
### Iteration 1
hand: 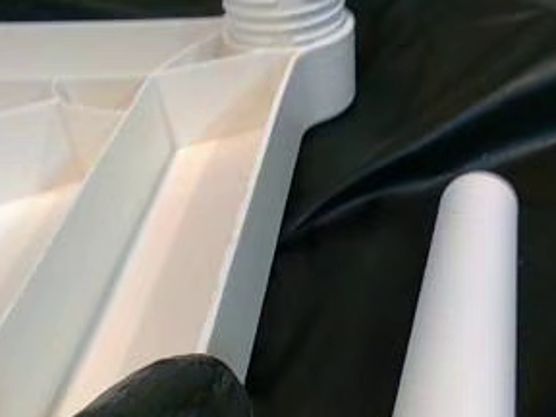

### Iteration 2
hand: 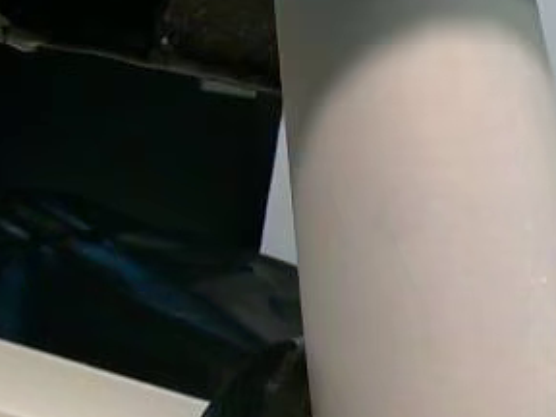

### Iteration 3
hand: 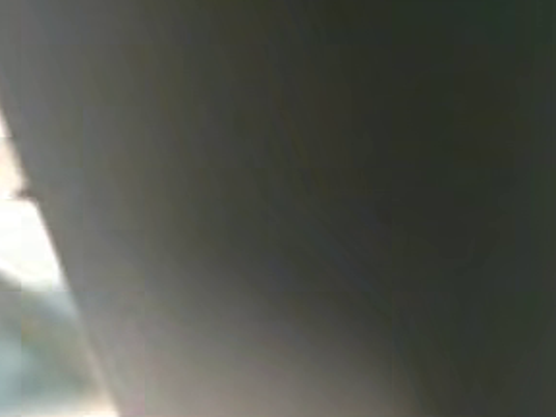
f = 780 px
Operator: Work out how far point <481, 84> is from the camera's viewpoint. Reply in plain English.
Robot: Seen from the camera, point <481, 84> lies at a depth of 4.5 cm.
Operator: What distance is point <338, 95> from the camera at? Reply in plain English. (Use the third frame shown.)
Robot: Seen from the camera, point <338, 95> lies at a depth of 4.6 cm.
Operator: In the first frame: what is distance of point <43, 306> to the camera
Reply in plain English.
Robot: Measured from the camera, point <43, 306> is 22.6 cm away.
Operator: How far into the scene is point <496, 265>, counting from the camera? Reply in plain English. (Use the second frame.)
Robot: Relative to the camera, point <496, 265> sits at a depth of 7.2 cm.
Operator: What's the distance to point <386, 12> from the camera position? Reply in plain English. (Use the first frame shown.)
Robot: Measured from the camera, point <386, 12> is 35.6 cm away.
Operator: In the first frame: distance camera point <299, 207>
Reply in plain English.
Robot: Point <299, 207> has a depth from the camera of 28.4 cm.
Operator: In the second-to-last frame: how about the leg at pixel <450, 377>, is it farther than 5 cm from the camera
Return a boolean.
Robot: true
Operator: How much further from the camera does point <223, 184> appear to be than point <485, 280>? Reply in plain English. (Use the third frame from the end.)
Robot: Relative to the camera, point <223, 184> is deeper than point <485, 280> by 8.8 cm.
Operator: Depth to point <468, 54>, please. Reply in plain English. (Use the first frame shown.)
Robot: Relative to the camera, point <468, 54> sits at a depth of 31.7 cm.
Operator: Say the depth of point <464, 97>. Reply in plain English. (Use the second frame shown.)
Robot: From the lens, point <464, 97> is about 7.6 cm away.
